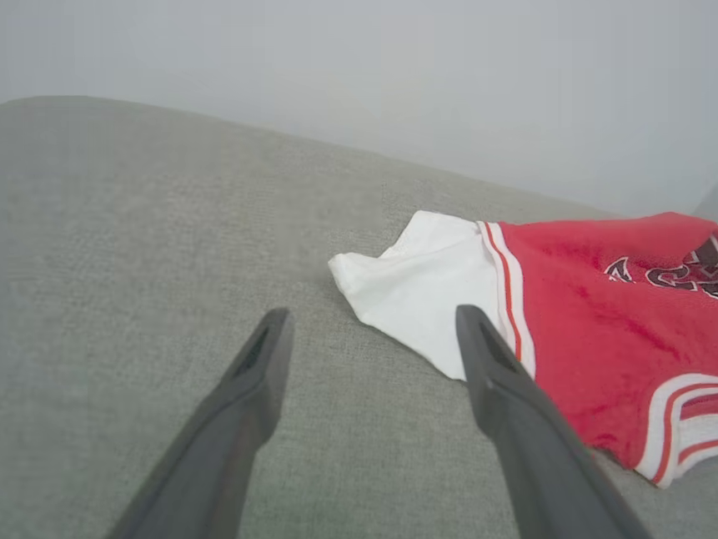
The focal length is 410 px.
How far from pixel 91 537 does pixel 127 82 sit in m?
0.58

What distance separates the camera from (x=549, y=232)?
312 millimetres

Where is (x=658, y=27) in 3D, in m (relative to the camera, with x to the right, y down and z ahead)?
(0.382, -0.310, 0.493)

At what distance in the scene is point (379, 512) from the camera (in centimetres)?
17.1

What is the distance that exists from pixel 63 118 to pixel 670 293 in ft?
1.66

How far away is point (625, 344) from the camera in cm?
25.0

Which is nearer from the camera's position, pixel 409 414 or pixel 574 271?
pixel 409 414

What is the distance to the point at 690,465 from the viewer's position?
205 mm

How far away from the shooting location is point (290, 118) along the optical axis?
58.8 centimetres

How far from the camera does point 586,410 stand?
8.33 inches

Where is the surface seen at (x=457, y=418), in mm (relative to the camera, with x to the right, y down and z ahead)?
(51, 77, 206)

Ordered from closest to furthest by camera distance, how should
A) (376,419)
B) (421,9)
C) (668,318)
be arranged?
(376,419)
(668,318)
(421,9)

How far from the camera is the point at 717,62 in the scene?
0.51 metres

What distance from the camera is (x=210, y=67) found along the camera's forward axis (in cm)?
54.7

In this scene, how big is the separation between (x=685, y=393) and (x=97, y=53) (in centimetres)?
71.1

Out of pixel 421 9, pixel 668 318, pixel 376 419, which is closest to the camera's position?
pixel 376 419

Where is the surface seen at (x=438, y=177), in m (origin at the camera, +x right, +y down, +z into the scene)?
(0.078, -0.091, 0.400)

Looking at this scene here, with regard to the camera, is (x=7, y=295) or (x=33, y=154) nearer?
(x=7, y=295)

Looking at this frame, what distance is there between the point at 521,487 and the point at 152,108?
0.45m

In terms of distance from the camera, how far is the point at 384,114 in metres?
0.58

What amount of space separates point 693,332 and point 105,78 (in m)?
0.70

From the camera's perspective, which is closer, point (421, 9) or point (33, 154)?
point (33, 154)

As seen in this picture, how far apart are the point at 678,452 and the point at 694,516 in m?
0.03
